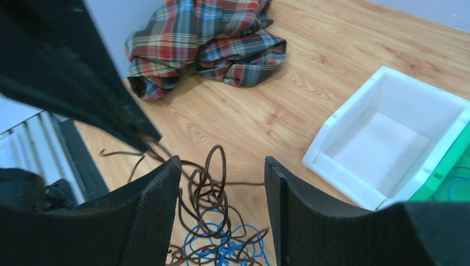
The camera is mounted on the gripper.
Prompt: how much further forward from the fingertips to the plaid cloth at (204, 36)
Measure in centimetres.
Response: 33.2

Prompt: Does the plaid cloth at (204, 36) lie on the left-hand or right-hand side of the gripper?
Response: left

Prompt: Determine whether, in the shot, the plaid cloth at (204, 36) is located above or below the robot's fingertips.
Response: above

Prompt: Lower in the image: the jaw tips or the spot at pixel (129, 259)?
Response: the spot at pixel (129, 259)

